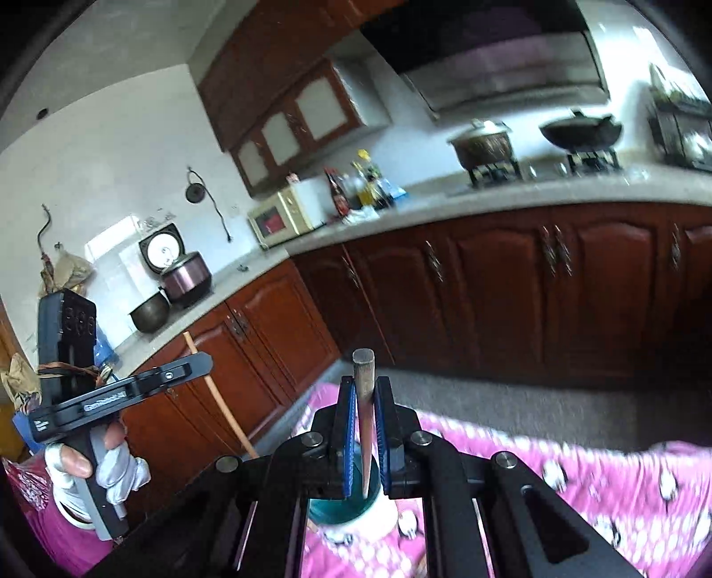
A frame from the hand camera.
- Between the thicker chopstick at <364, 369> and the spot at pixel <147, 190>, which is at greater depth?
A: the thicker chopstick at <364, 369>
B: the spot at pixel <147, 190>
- B
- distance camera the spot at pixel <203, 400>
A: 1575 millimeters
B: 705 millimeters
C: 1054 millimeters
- C
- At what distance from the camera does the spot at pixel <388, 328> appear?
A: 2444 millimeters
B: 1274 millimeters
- B
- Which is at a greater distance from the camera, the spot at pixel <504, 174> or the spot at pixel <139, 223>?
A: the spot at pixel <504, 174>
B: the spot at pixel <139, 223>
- B
